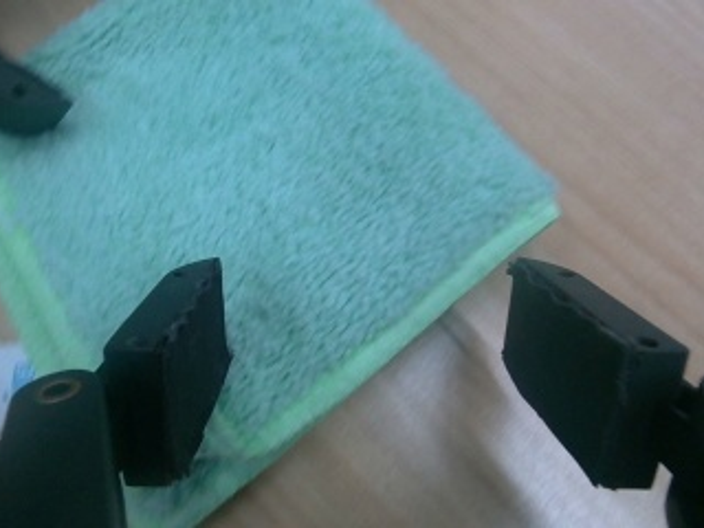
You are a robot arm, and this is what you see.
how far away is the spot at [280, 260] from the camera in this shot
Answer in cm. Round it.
About 10 centimetres.
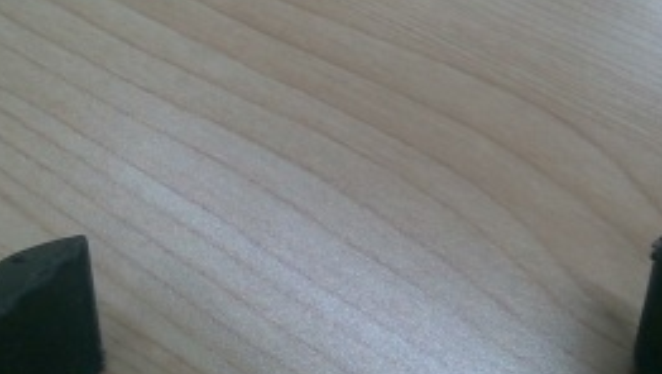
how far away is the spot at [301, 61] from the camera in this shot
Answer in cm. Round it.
About 13 centimetres.
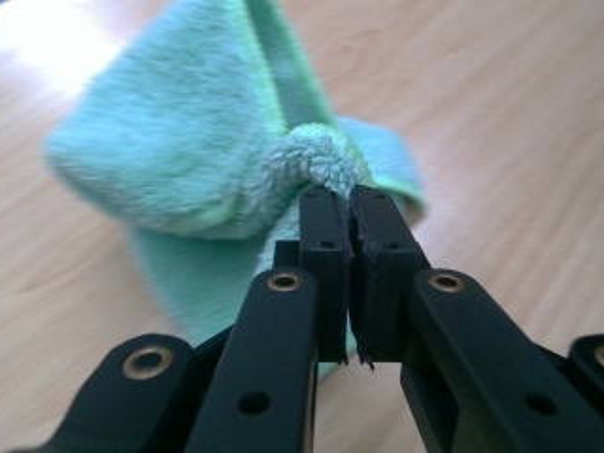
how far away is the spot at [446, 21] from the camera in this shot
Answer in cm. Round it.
About 28 centimetres.
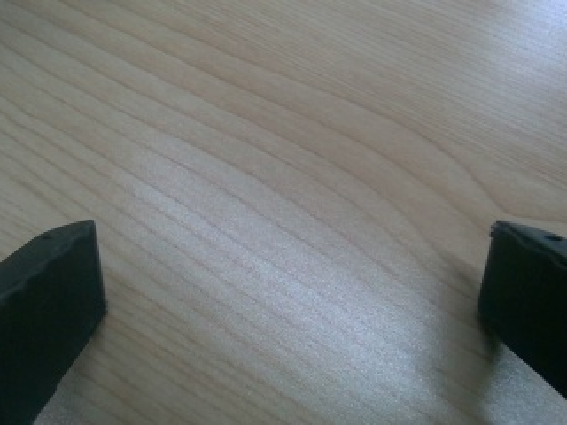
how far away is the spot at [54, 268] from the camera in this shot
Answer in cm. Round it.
About 6 centimetres.
